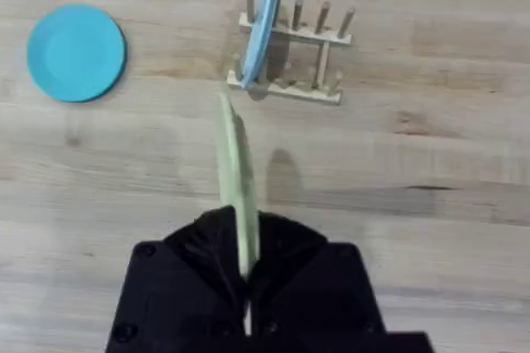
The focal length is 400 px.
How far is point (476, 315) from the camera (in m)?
0.429
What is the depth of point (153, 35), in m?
0.463
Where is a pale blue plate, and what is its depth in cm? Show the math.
Location: (77, 44)
Endpoints: (27, 53), (126, 53)
Apparent size = 126 - 27 = 99 px
True size ≈ 11.6 cm
Depth = focal length × true size / apparent size = 400 × 11.6 / 99 = 46.9 cm
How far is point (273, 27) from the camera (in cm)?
44.2
